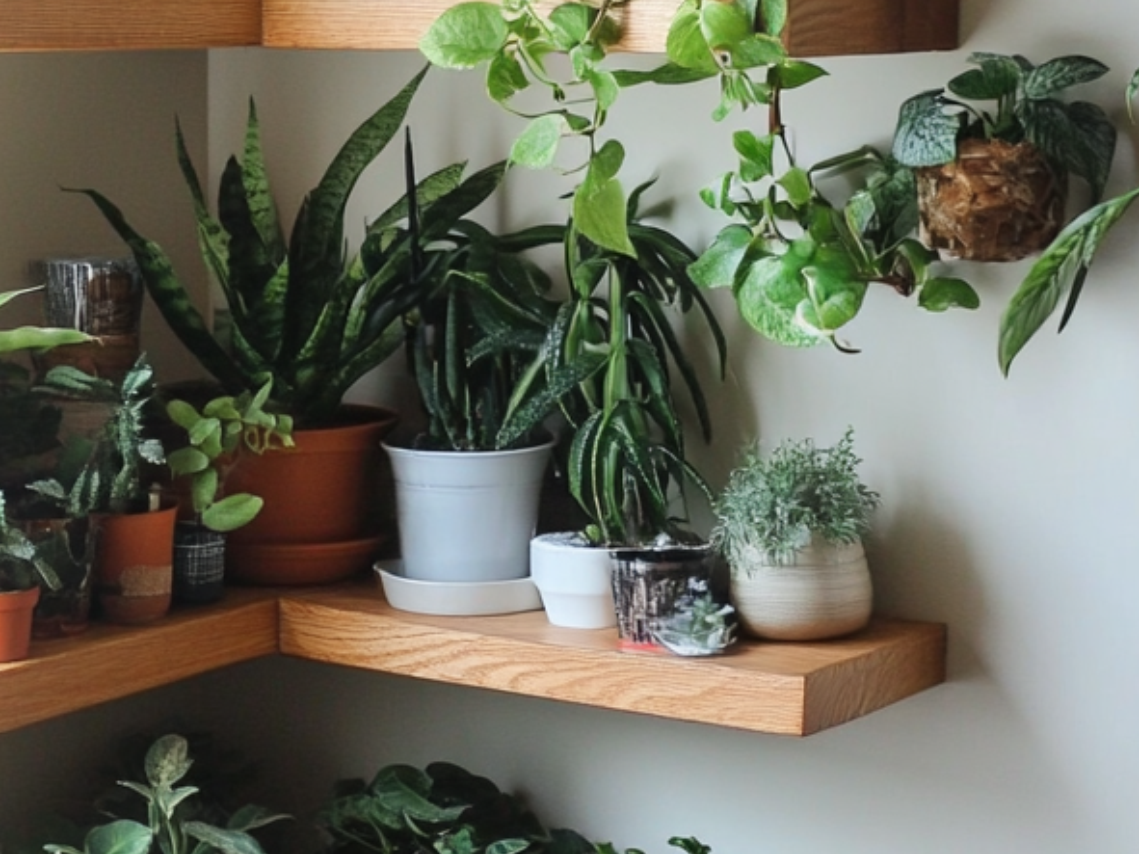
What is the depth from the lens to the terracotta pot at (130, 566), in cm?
235.7
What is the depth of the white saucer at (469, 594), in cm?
246.3
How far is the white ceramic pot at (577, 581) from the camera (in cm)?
240.0
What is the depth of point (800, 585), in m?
2.277
